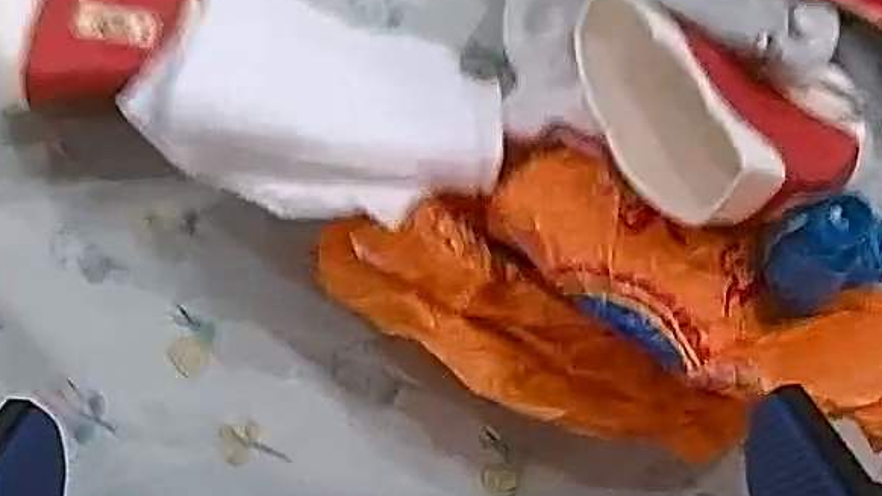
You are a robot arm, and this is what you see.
The white cloth at <314, 114> — how long is it? No need to be exact.
0.10 metres
What's the camera's distance to the white cloth at <314, 114>? No need to be exact.
0.26 metres
